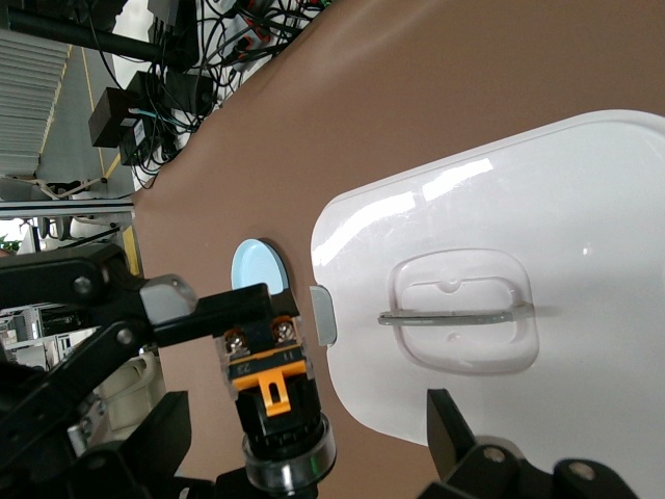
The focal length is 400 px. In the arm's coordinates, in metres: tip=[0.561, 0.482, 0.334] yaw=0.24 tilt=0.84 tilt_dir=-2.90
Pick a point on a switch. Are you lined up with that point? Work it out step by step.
Switch: pixel (271, 400)
Going straight down, the gripper lands at: (502, 314)
Error right in the image: about -0.019 m
Error up in the image: about -0.007 m
Image right, in the arm's axes = (cos(yaw), sin(yaw)) = (cos(0.24), sin(0.24)) = (0.971, 0.238)
Image up, in the arm's axes = (-sin(yaw), cos(yaw)) = (-0.238, 0.971)
Move = error right * image right + error up * image up = -0.019 * (0.971, 0.238) + (-0.007) * (-0.238, 0.971) = (-0.017, -0.011) m
Target = tip + move = (0.561, 0.482) + (-0.017, -0.011) = (0.544, 0.471) m
Length of the move = sqrt((-0.017)^2 + (-0.011)^2) = 0.02025 m
Lined up (within 0.02 m)? 0.02025 >= 0.02, so no
